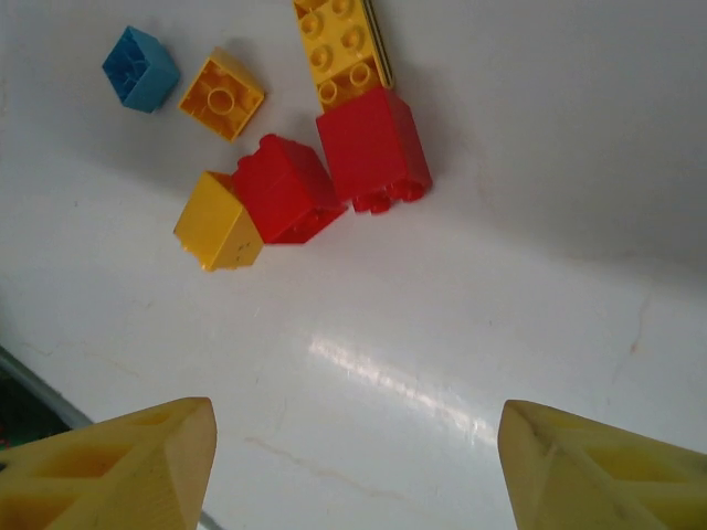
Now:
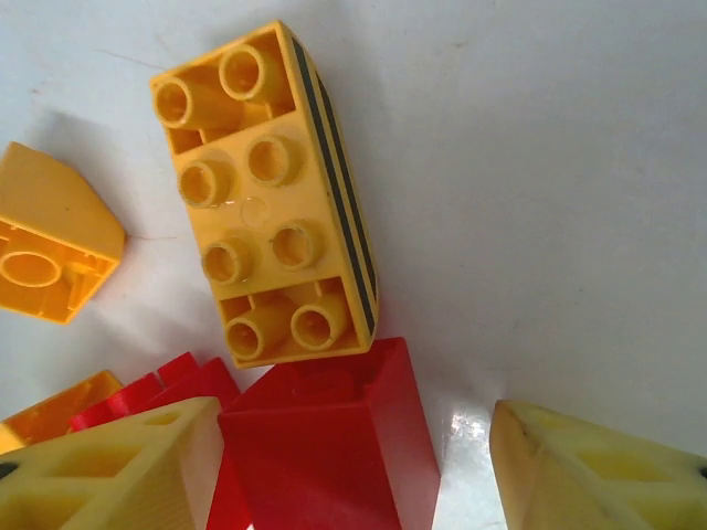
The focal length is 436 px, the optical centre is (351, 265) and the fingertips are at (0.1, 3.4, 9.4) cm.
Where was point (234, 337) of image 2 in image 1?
[323, 93]
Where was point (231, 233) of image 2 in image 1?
[323, 43]
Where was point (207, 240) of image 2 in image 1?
[311, 51]
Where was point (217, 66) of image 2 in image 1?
out of view
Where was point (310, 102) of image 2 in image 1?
out of view
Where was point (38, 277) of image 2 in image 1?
[223, 107]
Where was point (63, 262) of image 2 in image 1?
[235, 98]
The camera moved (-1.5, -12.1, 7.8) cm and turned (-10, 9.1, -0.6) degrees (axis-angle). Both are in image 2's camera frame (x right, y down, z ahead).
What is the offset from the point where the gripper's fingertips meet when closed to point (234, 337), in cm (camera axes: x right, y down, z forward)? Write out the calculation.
In image 1: (323, 93)
Lens distortion: small
Corrected for the turn = (323, 93) rotated by (10, -9.1, 0.6) degrees = (248, -9)
Disparity in y = -9 - 337 = -346 px
Pixels from centre = -9 - 265 = -274 px
Depth = (focal length * move down - pixels from centre * move ahead) / disparity = (436 * (-12.1) - (-274) * 7.8) / (-346) = (-5275.6 - (-2137.2)) / (-346) = -3138.4 / (-346) = 9.1 cm
Right of the camera = (x - centre x) * depth / focal length = (234 - 351) * 9.1 / 436 = -2.4 cm
Down from the camera = (y - centre y) * depth / focal length = (337 - 265) * 9.1 / 436 = 1.5 cm
Offset = (right, down, depth) - fingertips = (-2.4, 1.5, 9.1) - (0.1, 3.4, 9.4) = (-2.5, -1.9, -0.3) cm
Between the fingers? maybe
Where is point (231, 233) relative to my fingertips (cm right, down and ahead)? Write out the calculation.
In image 1: (323, 43)
Lens distortion: small
Corrected for the turn = (323, 43) rotated by (10, -9.1, 0.6) degrees = (248, -72)
Disparity in y = -72 - 233 = -305 px
Pixels from centre = -72 - 265 = -337 px
Depth = (focal length * move down - pixels from centre * move ahead) / disparity = (436 * (-12.1) - (-337) * 7.8) / (-305) = (-5275.6 - (-2628.6)) / (-305) = -2647 / (-305) = 8.7 cm
Right of the camera = (x - centre x) * depth / focal length = (231 - 351) * 8.7 / 436 = -2.4 cm
Down from the camera = (y - centre y) * depth / focal length = (233 - 265) * 8.7 / 436 = -0.6 cm
Offset = (right, down, depth) - fingertips = (-2.4, -0.6, 8.7) - (0.1, 3.4, 9.4) = (-2.5, -4.0, -0.7) cm
Between the fingers? no
